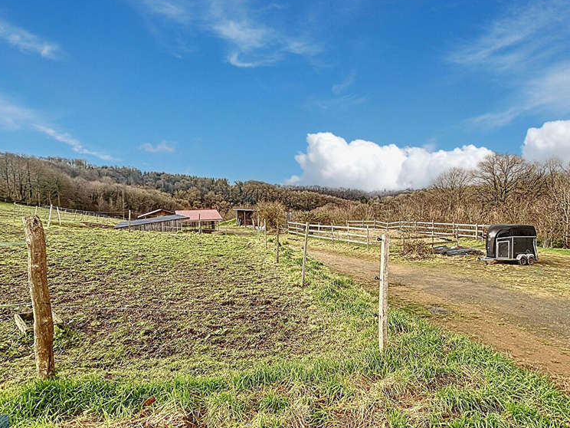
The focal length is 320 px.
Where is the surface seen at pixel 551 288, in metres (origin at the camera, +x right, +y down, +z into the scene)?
(7.97, 2.24, 8.68)

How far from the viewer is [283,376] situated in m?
3.71

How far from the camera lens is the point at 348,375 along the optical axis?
3.72 metres

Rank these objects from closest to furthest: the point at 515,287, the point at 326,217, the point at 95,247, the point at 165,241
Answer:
the point at 515,287, the point at 95,247, the point at 165,241, the point at 326,217

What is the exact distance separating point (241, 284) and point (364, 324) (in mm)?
4138

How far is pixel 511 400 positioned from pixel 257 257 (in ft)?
35.8

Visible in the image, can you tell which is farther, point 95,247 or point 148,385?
point 95,247

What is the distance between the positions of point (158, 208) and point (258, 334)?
78.8 m

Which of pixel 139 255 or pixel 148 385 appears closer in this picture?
pixel 148 385

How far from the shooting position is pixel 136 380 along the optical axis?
12.9 feet

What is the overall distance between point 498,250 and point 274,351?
489 inches

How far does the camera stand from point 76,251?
12.6 m

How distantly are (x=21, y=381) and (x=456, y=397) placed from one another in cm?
503

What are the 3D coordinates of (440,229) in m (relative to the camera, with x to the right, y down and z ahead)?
(12.63, 1.31, 24.30)

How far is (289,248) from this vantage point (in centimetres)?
1661

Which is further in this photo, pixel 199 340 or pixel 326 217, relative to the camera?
pixel 326 217

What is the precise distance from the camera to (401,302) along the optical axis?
7.53 meters

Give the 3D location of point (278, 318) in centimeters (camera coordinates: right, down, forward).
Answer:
(-9, 207, 632)

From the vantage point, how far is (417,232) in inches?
933

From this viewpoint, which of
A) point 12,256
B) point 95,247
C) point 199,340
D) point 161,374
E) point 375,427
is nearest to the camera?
point 375,427

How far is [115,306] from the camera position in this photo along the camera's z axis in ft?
22.8

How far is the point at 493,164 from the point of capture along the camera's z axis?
1307 inches

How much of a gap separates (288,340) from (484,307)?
4927 mm
